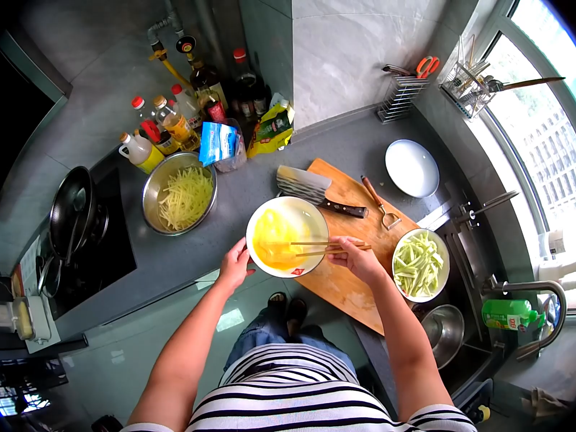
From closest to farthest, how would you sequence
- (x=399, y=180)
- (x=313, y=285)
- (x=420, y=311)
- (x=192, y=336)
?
(x=192, y=336), (x=313, y=285), (x=399, y=180), (x=420, y=311)

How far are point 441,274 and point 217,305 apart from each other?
61.4 centimetres

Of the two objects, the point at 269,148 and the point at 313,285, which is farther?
the point at 269,148

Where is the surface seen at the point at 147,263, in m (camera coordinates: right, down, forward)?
(-0.438, 0.145, 0.579)

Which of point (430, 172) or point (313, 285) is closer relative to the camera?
point (313, 285)

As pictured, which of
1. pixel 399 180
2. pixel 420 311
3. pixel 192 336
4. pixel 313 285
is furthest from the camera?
pixel 420 311

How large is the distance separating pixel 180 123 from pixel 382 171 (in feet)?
2.04

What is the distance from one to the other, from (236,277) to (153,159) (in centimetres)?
45.1

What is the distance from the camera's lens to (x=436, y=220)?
0.61 m

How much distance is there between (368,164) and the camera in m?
0.66

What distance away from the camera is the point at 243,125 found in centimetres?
76.5

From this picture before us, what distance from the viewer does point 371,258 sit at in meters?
0.44

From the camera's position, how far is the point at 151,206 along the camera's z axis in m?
0.56

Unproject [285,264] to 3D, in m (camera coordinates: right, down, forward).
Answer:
(-0.006, 0.120, 0.540)

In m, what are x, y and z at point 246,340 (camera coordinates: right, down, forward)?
(-0.118, 0.351, 0.550)

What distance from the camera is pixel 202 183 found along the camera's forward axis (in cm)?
60.3

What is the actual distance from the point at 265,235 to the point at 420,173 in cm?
52.3

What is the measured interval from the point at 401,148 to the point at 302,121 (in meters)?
0.32

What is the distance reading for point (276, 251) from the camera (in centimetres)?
54.4

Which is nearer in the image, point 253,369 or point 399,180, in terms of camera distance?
point 253,369

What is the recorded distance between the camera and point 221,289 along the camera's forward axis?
1.387ft

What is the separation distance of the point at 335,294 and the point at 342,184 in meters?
0.30

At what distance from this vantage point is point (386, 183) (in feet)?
2.08
